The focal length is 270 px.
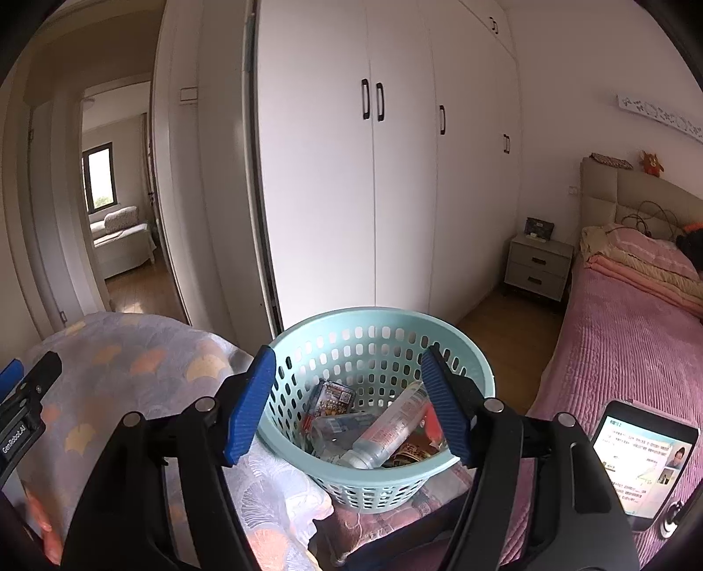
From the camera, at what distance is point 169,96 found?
2.252 ft

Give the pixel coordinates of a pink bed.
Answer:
[624,334]

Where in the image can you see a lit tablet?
[641, 461]

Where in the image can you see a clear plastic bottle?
(386, 428)

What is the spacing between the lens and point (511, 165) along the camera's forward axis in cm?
155.7

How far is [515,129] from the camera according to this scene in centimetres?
151.2

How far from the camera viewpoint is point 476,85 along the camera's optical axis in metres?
1.012

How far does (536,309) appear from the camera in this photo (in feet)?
5.288

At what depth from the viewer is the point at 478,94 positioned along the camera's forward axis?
1.039 meters

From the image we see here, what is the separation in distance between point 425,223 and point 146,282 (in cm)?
314.5

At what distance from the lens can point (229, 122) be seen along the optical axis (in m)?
0.555

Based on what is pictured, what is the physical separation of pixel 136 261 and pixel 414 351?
156.65 inches

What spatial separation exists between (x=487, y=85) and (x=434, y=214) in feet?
3.167

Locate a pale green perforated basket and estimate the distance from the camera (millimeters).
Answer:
(377, 314), 401 millimeters

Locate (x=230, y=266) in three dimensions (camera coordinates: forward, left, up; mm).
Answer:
(899, 431, 68)

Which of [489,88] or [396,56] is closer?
[396,56]

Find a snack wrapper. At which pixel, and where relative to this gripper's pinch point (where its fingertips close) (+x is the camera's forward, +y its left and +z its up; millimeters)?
(332, 397), offset (268, 30, -138)

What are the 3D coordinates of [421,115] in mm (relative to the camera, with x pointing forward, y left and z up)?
(811, -253, 608)

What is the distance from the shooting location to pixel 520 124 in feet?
5.168

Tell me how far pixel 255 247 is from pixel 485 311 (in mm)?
1569

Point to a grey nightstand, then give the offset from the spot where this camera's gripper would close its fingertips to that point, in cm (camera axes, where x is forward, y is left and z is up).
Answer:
[538,263], offset (146.9, -133.7, 19.5)

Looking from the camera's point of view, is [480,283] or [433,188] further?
[480,283]
